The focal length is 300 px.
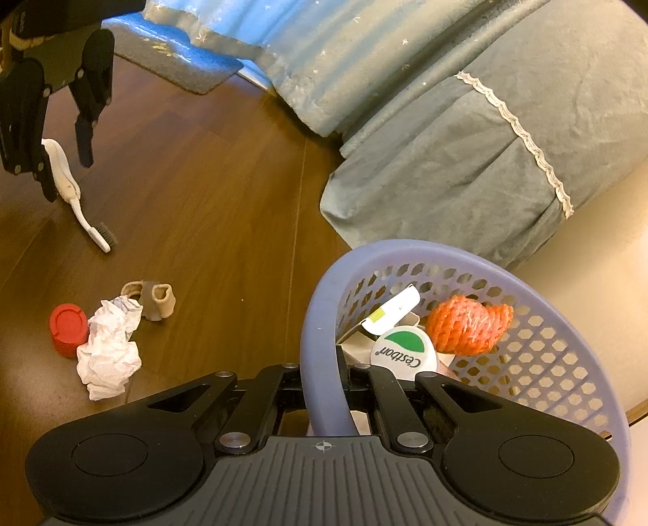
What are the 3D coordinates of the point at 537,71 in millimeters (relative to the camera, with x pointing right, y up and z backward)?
(402, 393, -352)

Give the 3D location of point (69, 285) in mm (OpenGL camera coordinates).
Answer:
(-227, -4, -202)

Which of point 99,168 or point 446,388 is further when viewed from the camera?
point 99,168

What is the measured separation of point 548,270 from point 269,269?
728 mm

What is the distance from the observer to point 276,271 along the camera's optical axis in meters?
0.396

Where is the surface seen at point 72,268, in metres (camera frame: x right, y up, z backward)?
(-0.232, 0.012, -0.211)

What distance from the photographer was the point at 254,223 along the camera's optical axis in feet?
1.366

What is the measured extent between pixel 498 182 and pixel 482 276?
35.0 centimetres

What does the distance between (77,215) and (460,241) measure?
0.569m

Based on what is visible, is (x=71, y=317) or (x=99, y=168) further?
(x=99, y=168)

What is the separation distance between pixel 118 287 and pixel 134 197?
0.405 ft

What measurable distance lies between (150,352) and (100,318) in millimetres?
59

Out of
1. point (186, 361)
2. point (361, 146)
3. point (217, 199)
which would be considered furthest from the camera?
point (361, 146)

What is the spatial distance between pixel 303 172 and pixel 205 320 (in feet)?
1.357

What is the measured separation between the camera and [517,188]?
1.409ft

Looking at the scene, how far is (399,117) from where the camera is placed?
22.03 inches

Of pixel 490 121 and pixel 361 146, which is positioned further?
pixel 361 146

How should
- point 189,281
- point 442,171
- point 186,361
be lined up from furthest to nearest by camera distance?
point 442,171 > point 189,281 > point 186,361

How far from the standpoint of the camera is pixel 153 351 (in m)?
0.233

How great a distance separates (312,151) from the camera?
680 mm

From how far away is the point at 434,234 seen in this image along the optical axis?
20.51 inches

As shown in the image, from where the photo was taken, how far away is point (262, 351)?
1.029ft

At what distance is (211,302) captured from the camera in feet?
0.997
